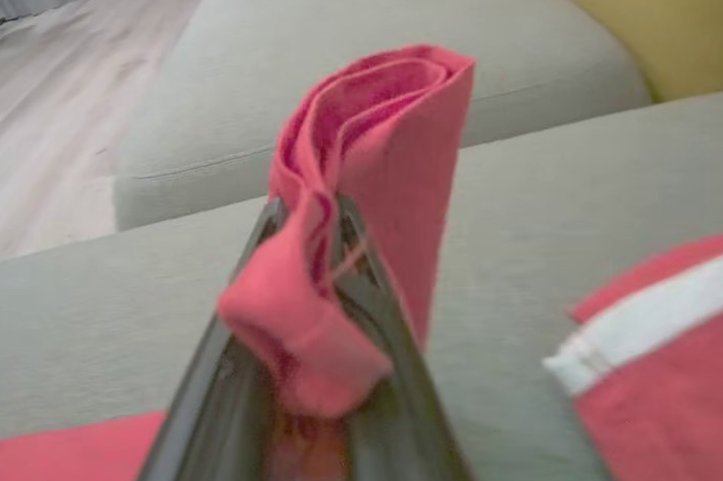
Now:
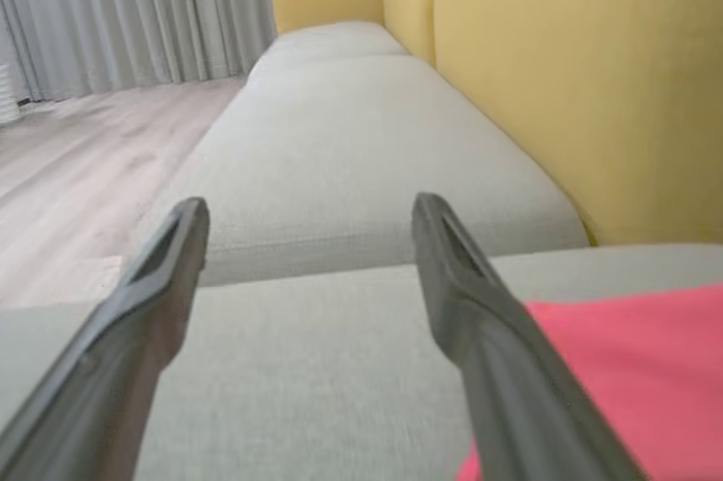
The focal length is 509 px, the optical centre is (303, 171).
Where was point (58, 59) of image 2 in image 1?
out of view
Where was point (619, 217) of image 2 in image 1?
[688, 58]
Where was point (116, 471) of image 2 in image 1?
on the gripper
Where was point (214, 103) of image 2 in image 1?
out of view
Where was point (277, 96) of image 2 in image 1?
out of view
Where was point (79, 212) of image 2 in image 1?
[76, 131]
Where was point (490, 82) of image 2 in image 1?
out of view
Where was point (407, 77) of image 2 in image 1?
out of view
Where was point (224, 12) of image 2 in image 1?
out of view
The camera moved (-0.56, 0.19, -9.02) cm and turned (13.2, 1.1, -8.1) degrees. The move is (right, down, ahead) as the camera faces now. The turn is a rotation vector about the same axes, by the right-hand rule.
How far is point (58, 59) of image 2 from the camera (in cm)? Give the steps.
Match in image 1: out of view, so can't triangulate
Estimated depth ≈ 372.9 cm
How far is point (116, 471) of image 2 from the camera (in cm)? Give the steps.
Match in image 1: it moves with the camera, so can't triangulate
Estimated depth ≈ 6.0 cm
